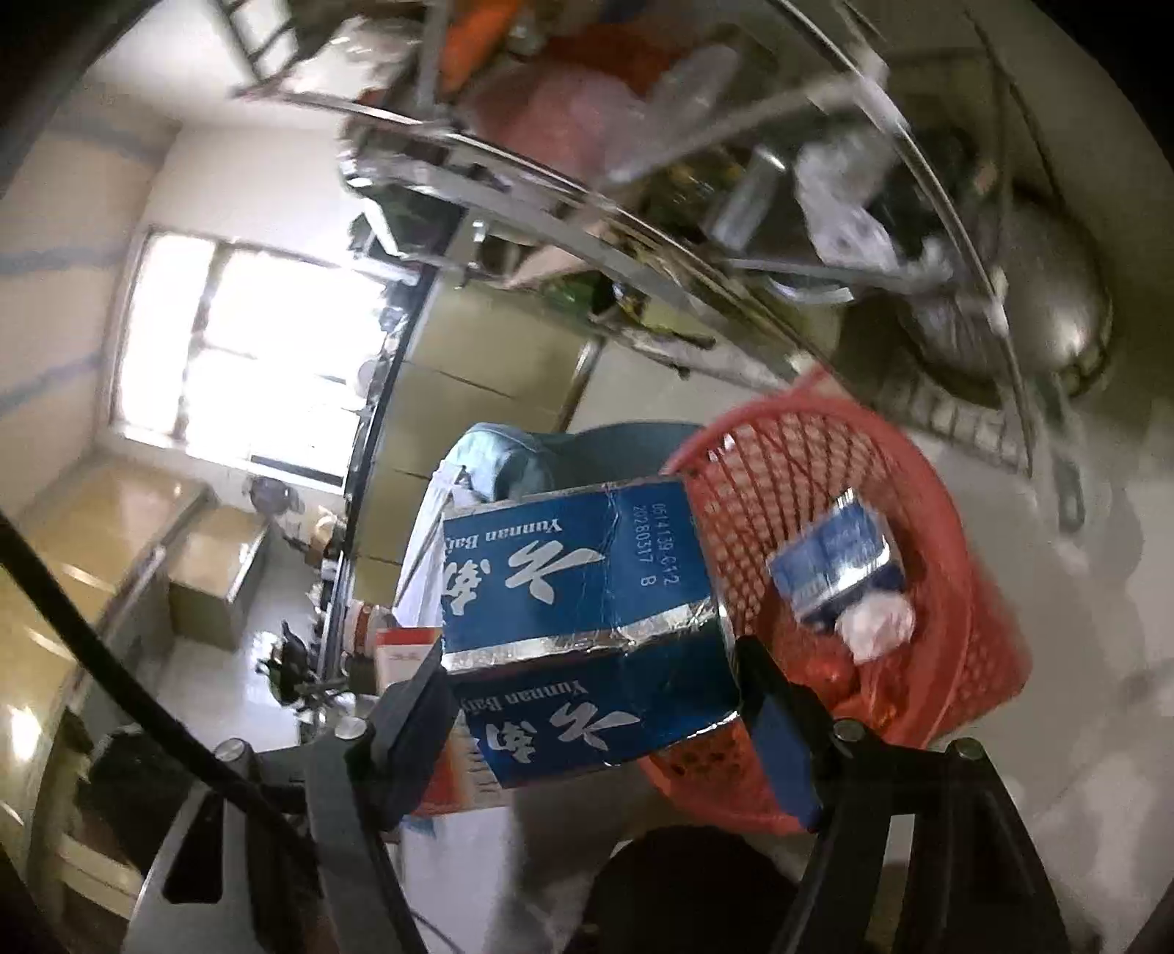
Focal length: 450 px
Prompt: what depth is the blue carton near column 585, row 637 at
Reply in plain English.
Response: The camera depth at the blue carton near column 585, row 637 is 95mm.

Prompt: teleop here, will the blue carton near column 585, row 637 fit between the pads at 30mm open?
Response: no

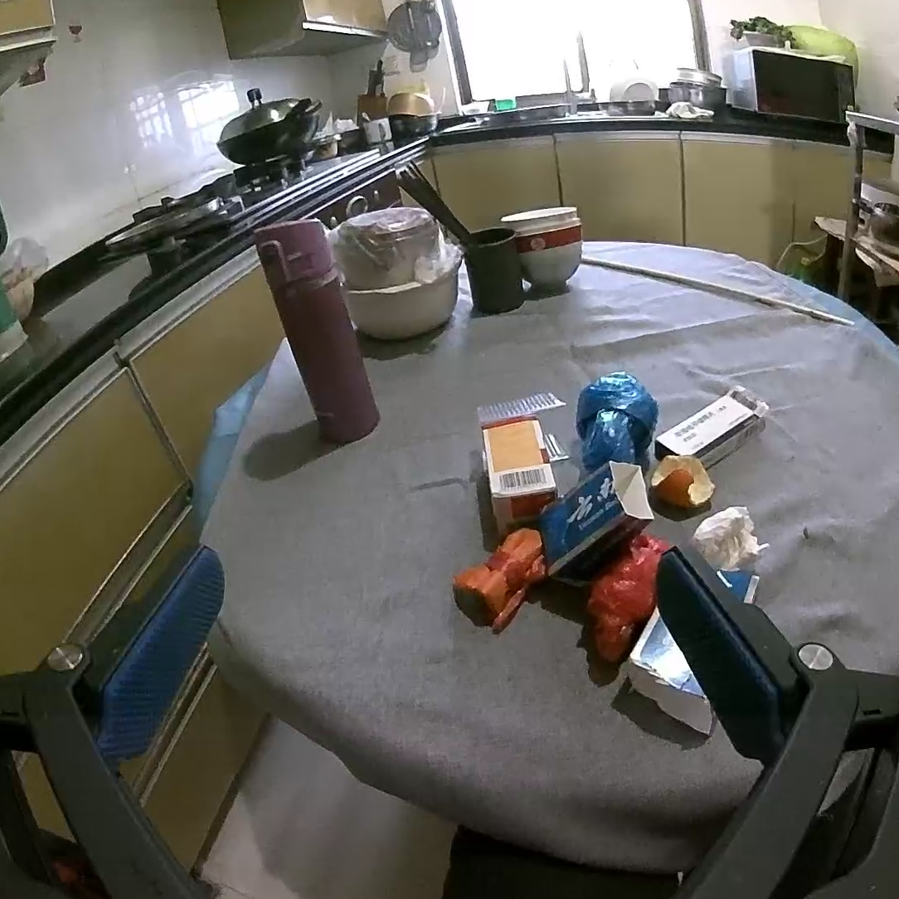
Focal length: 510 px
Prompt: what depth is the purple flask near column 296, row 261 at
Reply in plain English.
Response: The camera depth at the purple flask near column 296, row 261 is 408mm.

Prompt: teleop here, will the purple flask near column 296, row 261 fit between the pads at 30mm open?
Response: no

